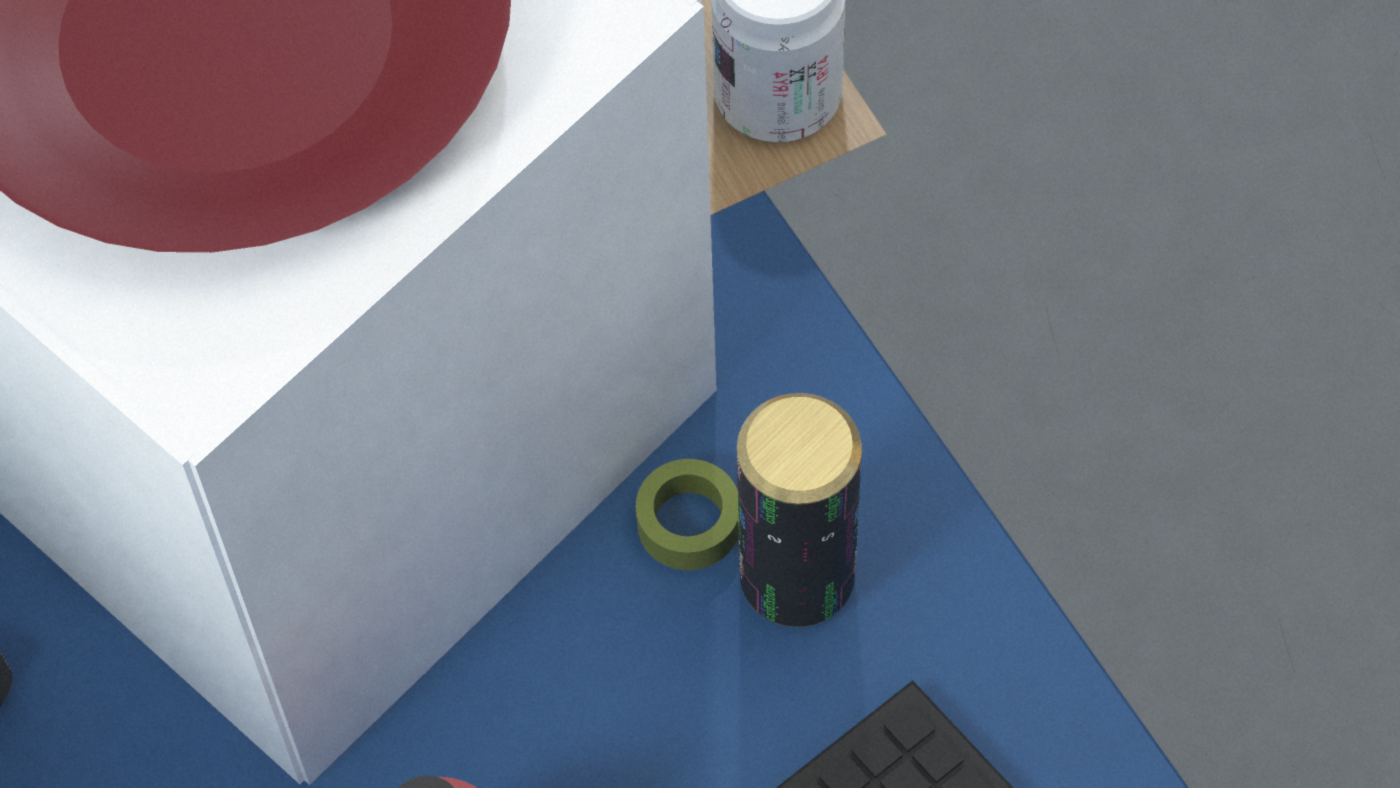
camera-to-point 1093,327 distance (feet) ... 7.7
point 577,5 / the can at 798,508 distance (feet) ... 0.8
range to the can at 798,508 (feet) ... 4.2
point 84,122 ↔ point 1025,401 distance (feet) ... 4.1
